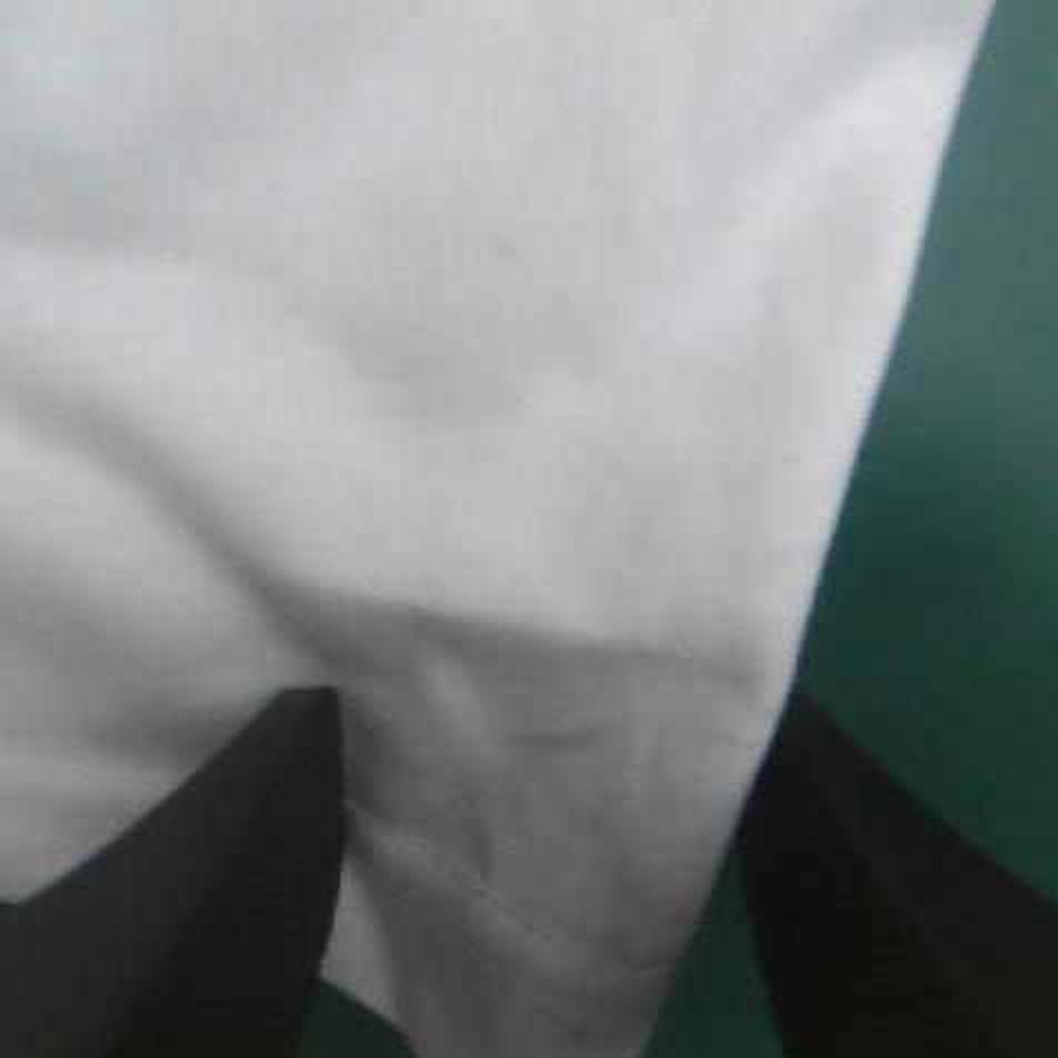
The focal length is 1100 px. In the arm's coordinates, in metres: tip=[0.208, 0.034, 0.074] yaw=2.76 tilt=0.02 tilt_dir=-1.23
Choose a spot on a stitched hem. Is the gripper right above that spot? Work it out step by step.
Stitched hem: at (514, 901)
Spot straight below the gripper: (543, 770)
Error right in the image ≈ -0.003 m
Error up in the image ≈ -0.014 m
Image right, in the arm's axes = (cos(yaw), sin(yaw)) = (cos(2.76), sin(2.76)) = (-0.928, 0.372)
Image up, in the arm's axes = (-sin(yaw), cos(yaw)) = (-0.372, -0.928)
Move = error right × image right + error up × image up = -0.003 × (-0.928, 0.372) + (-0.014) × (-0.372, -0.928) = (0.008, 0.012) m
Target = tip + move = (0.208, 0.034) + (0.008, 0.012) = (0.216, 0.046) m
Distance to move = √(0.008² + 0.012²) = 0.014 m
Lined up (within 0.02 m)? 0.014 < 0.02, so yes
